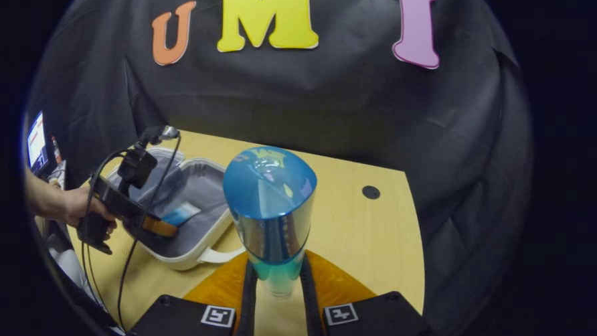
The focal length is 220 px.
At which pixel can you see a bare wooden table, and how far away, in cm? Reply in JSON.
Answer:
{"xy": [377, 233], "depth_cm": 43.6}

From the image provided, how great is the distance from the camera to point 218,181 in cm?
55.7

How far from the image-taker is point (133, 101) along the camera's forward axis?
873mm

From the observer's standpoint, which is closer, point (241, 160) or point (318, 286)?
point (241, 160)

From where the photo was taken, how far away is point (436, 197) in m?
0.730

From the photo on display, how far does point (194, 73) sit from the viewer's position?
2.215ft

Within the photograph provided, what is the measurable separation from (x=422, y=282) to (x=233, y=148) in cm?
75.2

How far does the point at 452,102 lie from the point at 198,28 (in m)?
0.946

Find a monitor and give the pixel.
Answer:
(37,143)

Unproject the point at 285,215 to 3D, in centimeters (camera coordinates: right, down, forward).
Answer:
(-0.4, 1.9, 7.1)

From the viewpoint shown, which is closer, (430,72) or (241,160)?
(241,160)

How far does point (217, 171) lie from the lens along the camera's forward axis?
0.548m

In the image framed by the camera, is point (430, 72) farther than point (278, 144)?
No

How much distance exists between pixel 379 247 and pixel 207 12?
38.90 inches

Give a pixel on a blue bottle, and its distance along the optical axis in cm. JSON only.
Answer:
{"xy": [269, 207], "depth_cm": 7.1}

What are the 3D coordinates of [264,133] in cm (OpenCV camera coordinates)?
(-12.5, -14.2, 75.2)

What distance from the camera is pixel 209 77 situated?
66.8 centimetres

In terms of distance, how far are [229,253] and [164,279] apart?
0.163 meters

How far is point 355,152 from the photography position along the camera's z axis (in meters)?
0.694

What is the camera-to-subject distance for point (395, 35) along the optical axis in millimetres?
424
